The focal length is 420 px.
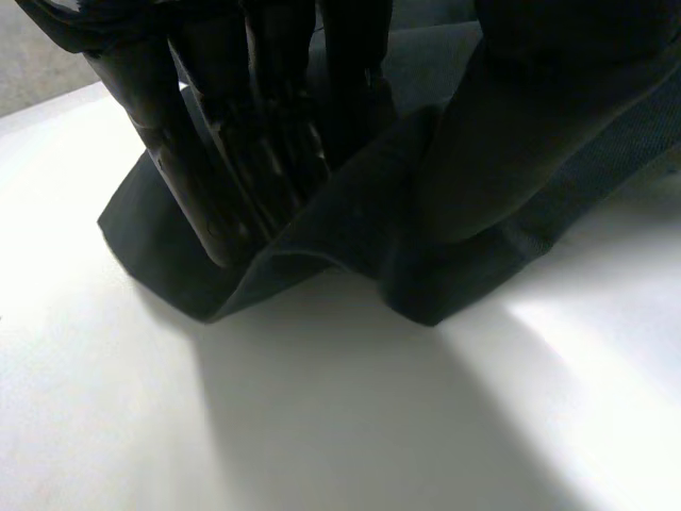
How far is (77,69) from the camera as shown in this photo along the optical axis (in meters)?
0.616

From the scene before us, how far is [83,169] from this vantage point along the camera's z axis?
324 millimetres

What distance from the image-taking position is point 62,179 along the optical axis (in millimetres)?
318

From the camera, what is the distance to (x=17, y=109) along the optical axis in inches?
24.11
